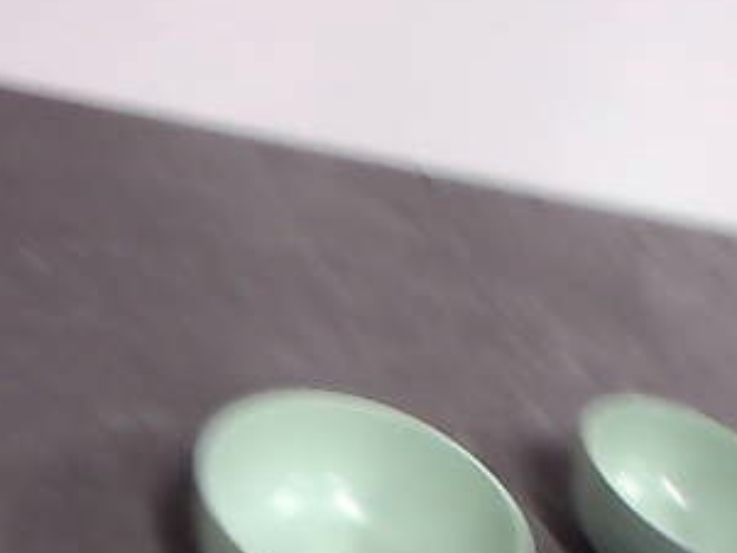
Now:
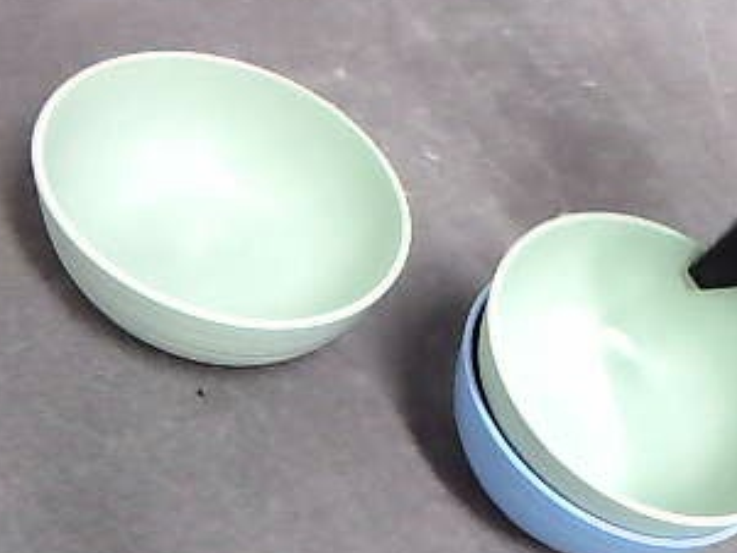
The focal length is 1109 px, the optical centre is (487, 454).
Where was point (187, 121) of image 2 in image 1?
[332, 454]
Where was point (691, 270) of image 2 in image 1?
out of view
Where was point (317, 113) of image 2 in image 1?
[450, 455]
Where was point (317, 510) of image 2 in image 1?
out of view
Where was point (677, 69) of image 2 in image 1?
out of view
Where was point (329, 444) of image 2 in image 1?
out of view
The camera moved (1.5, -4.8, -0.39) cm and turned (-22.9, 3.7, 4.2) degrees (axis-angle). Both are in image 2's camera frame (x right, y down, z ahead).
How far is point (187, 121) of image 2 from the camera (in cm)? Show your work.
Same point in image 1: (332, 454)
Lens distortion: small
With the camera's turn undone = (332, 454) rotated by (22.9, -3.7, -4.2) degrees = (224, -1)
Shift in y = -1 - 121 = -122 px
Pixels from centre = -1 - 454 = -455 px
Depth = (focal length · move down - pixels from centre · move ahead) / shift = (1109 · (-4.8) - (-455) · (-0.39)) / (-122) = (-5323.2 - 177.45) / (-122) = -5500.65 / (-122) = 45.1 cm
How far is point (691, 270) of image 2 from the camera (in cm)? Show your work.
Same point in image 1: out of view, so can't triangulate
Depth by eye ≈ 47.8 cm
